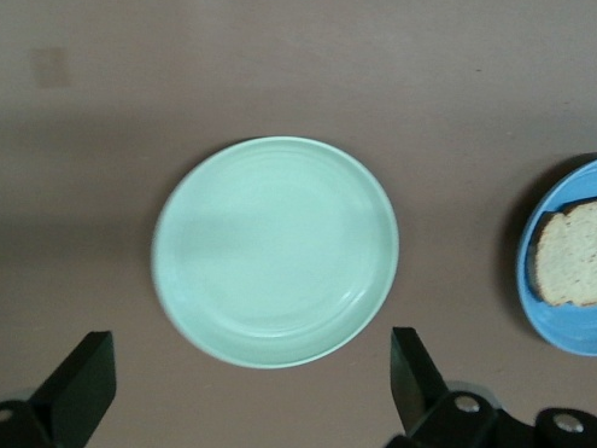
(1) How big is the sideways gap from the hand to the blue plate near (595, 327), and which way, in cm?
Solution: Best guess: 31.5 cm to the right.
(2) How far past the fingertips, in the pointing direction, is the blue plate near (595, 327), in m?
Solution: About 0.281 m along the axis.
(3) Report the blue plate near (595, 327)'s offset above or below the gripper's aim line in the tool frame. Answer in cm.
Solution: Move the gripper 12.4 cm down.
